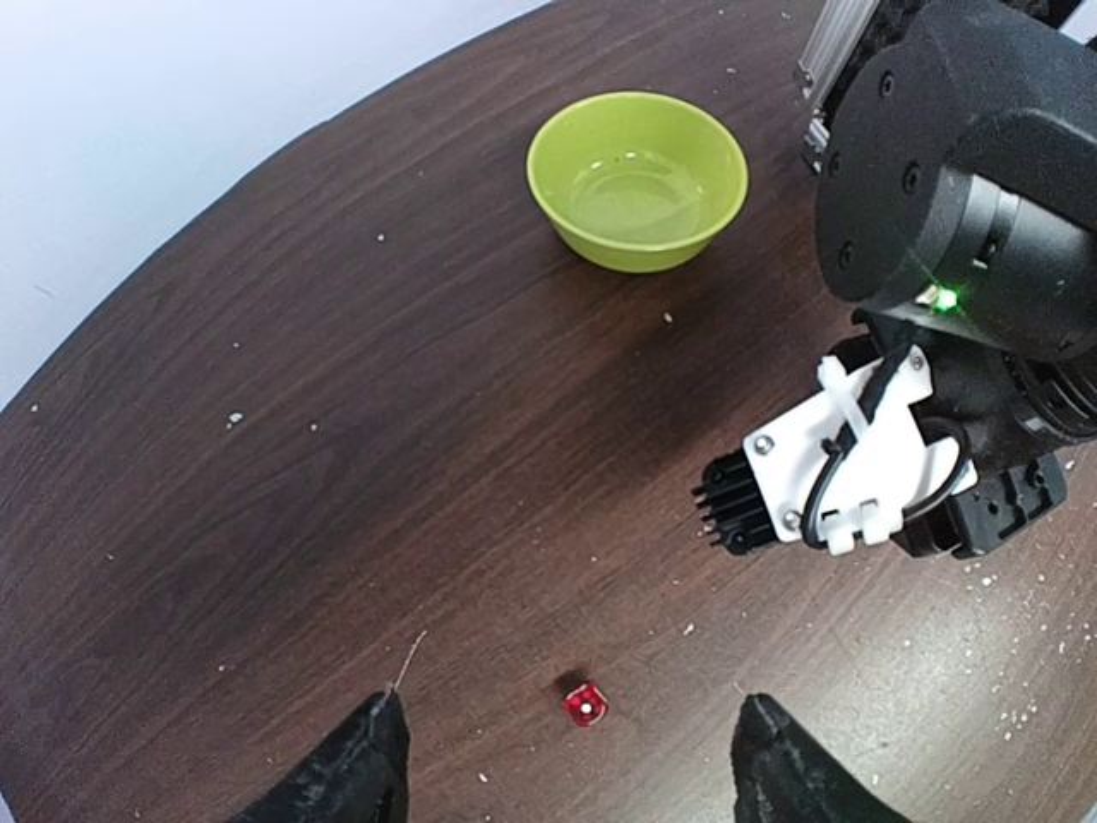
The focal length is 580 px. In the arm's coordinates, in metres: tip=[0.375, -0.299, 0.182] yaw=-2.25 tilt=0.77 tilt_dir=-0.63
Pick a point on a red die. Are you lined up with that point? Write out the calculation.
Red die: at (583, 703)
Where the gripper would land if lowered vertically: (586, 665)
Offset right in the image ≈ -0.001 m
Offset up in the image ≈ -0.018 m
Image right, in the arm's axes = (cos(yaw), sin(yaw)) = (cos(-2.25), sin(-2.25)) = (-0.628, -0.778)
Image up, in the arm's axes = (-sin(yaw), cos(yaw)) = (0.778, -0.628)
Move = offset right × image right + offset up × image up = -0.001 × (-0.628, -0.778) + (-0.018) × (0.778, -0.628) = (-0.013, 0.012) m
Goal = tip + move = (0.375, -0.299) + (-0.013, 0.012) = (0.362, -0.287) m
Distance to move = √((-0.013)² + 0.012²) = 0.018 m
Lined up (within 0.02 m)? 0.018 < 0.02, so yes
